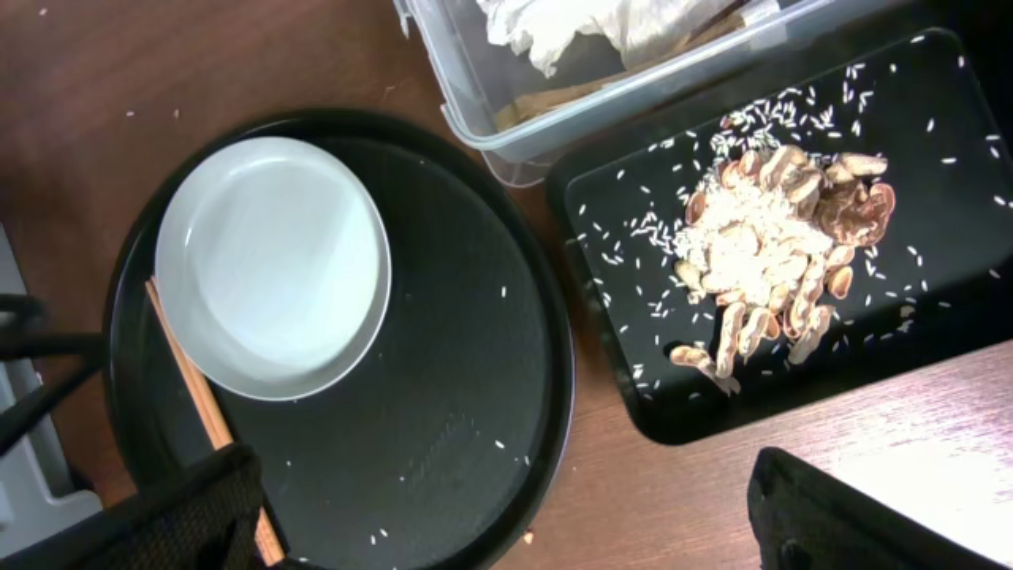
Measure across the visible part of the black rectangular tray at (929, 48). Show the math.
Physical size ≈ 19.6 cm
Endpoints: (766, 63), (871, 380)
Size in pixels = √((871 - 766)² + (380 - 63)²) = 334 px
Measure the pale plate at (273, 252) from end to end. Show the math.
Physical size ≈ 19.2 cm
Endpoints: (273, 138), (273, 399)
Size in pixels = 399 - 138 = 261 px
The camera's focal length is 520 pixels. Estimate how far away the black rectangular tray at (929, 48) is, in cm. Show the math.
Distance from the camera = focal length × physical size / size in pixels = 520 × 19.6 / 334 = 30.5 cm
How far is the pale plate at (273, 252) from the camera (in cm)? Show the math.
Distance from the camera = focal length × physical size / size in pixels = 520 × 19.2 / 261 = 38.3 cm
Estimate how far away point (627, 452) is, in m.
0.345
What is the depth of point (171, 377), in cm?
40.5
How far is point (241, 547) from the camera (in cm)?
8.9
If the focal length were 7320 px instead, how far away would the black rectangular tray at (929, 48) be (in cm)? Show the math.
Distance from the camera = focal length × physical size / size in pixels = 7320 × 19.6 / 334 = 429.6 cm
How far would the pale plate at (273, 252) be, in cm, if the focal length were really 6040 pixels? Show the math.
Distance from the camera = focal length × physical size / size in pixels = 6040 × 19.2 / 261 = 444.3 cm
